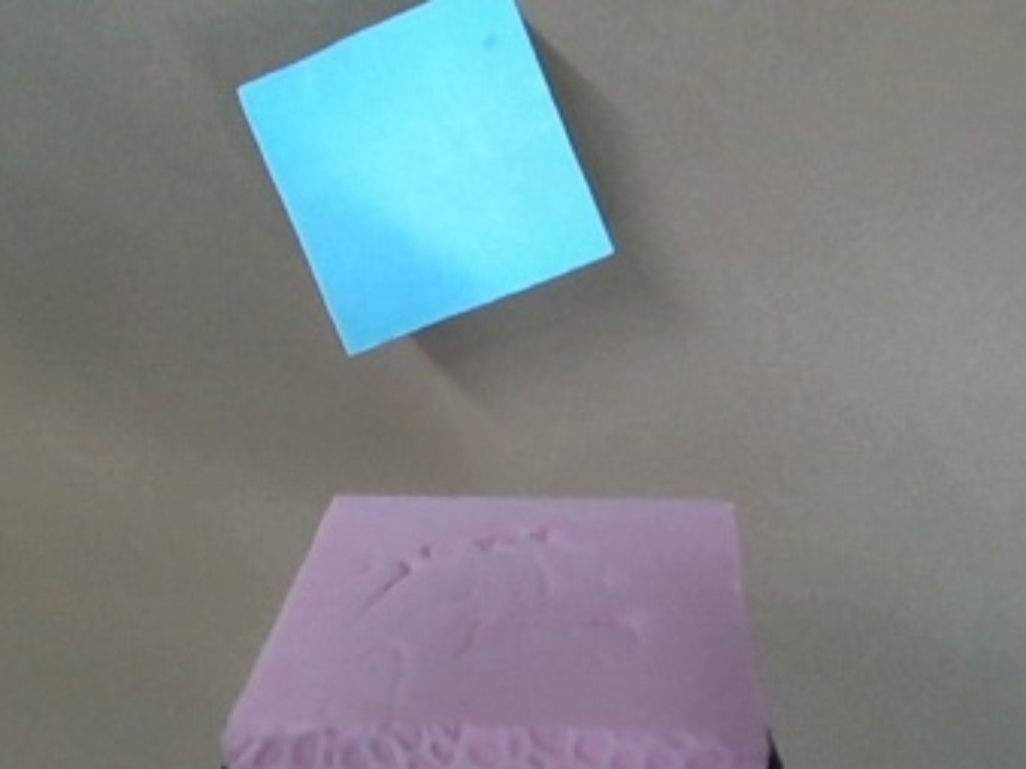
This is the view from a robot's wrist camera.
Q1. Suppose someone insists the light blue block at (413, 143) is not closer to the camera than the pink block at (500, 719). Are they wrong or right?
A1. Right.

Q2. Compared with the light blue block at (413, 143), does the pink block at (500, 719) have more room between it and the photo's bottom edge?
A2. No.

